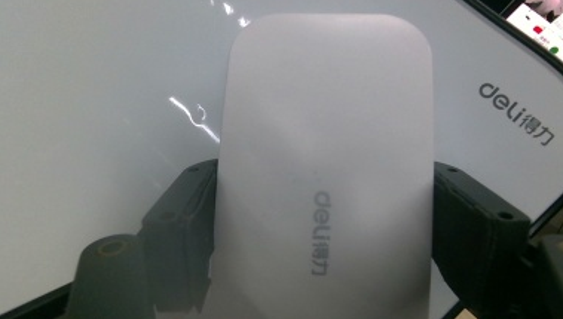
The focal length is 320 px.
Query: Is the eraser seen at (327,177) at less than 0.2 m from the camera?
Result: yes
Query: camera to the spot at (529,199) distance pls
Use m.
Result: The camera is 0.111 m from the spot at (529,199).
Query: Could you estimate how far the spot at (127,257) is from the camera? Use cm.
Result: The spot at (127,257) sits about 6.2 cm away.
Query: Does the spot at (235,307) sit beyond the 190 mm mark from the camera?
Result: no
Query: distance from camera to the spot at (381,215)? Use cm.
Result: 8.2 cm.
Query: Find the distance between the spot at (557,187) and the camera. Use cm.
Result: 10.9 cm, roughly.
